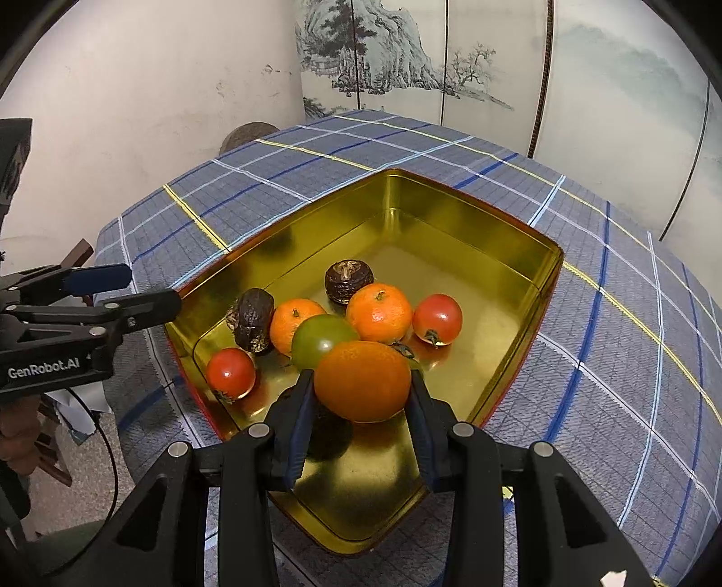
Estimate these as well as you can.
Q: Compute the depth of pixel (242,441) in camera coordinates. I need it in cm. A rough figure will do.
A: about 7 cm
Q: What's the distance to pixel (409,249) from the camera position (cm)? A rough figure will do.
A: about 24 cm
Q: What's the range from the camera to pixel (354,78) (cm)? A rough figure will do.
A: about 106 cm
Q: Say the depth of pixel (391,199). I need it in cm. A rough figure will do.
A: about 26 cm
Q: Based on this photo, what's the distance between pixel (327,309) and pixel (409,249) (cm)? A rough figure will do.
A: about 9 cm
Q: Length of the straight line joining pixel (442,355) and pixel (330,500) (cm)? A rough figure will do.
A: about 11 cm
Q: distance from camera to pixel (327,309) (cm)? A rough figure will do.
A: about 20 cm
